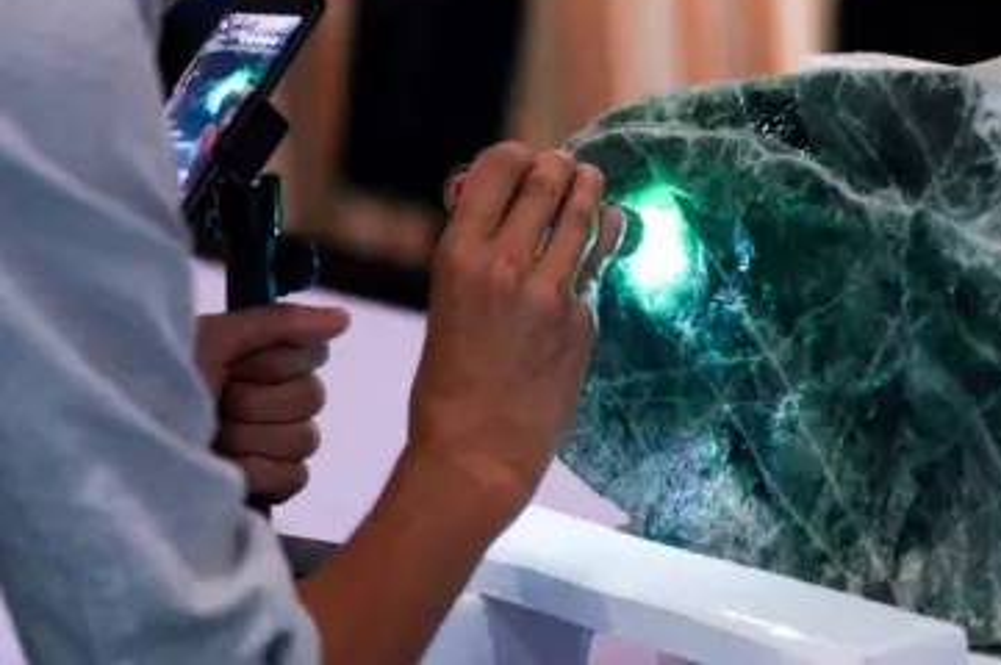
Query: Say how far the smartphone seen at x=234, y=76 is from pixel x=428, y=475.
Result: 1.0 feet
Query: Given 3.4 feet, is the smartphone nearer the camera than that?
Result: Nope
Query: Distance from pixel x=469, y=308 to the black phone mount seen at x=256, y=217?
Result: 0.6 feet
